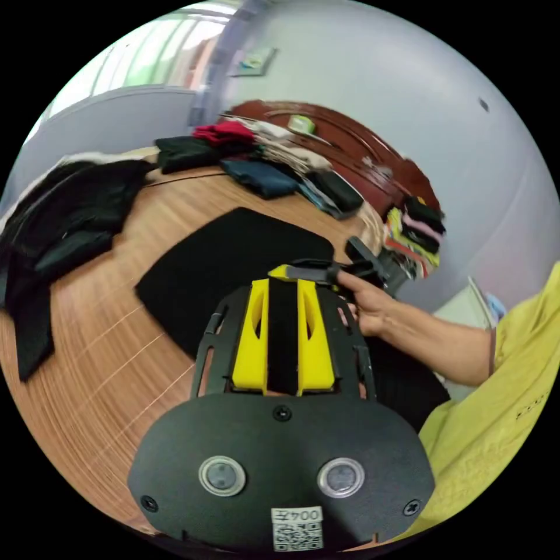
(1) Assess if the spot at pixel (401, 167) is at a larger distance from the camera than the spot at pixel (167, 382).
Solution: yes
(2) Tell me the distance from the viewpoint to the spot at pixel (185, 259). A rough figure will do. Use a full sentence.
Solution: From the lens, the spot at pixel (185, 259) is about 34 cm away.
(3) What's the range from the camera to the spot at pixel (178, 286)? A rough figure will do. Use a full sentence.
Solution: The distance between the camera and the spot at pixel (178, 286) comes out to 30 cm.
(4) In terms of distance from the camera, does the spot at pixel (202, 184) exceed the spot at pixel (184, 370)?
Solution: yes
